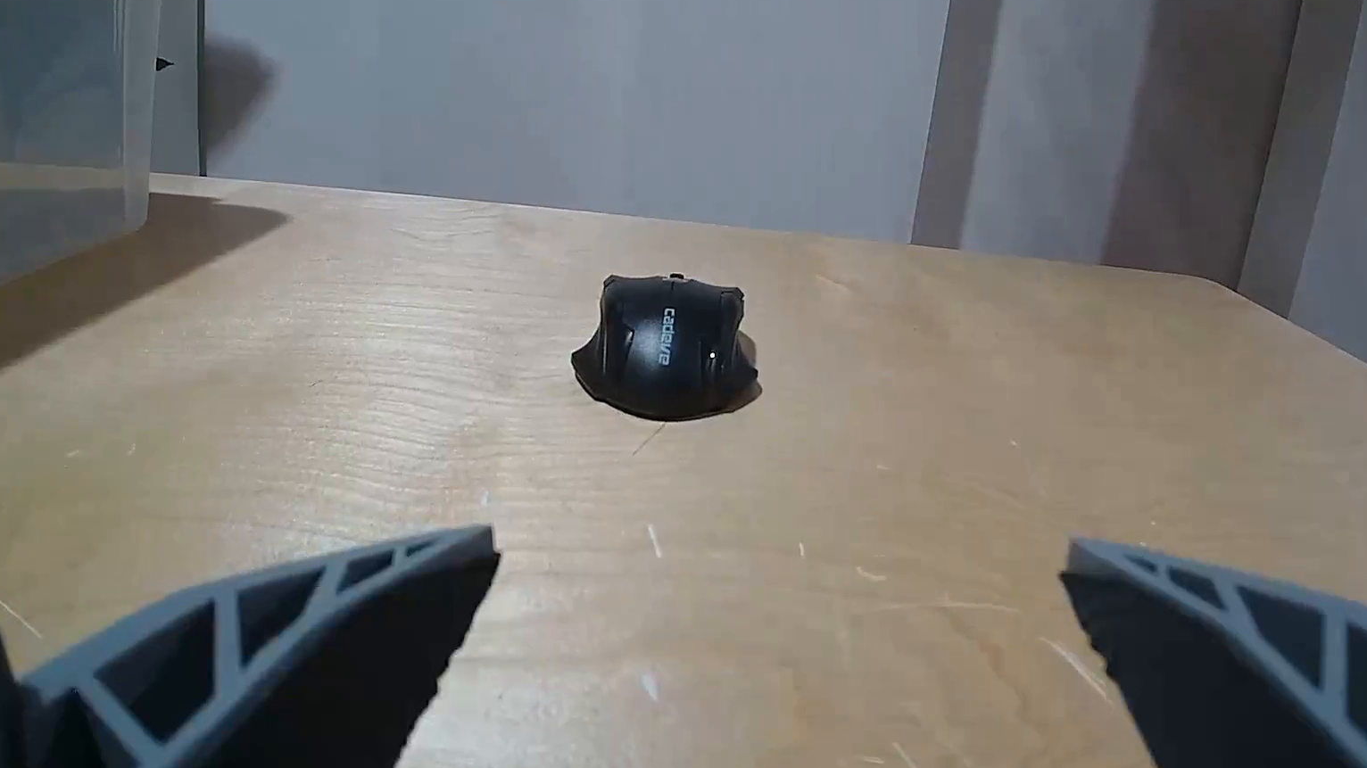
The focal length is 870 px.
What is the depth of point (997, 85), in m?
1.67
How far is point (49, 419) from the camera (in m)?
0.26
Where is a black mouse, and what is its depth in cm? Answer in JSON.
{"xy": [669, 359], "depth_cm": 32.7}
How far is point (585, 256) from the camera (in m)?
0.52
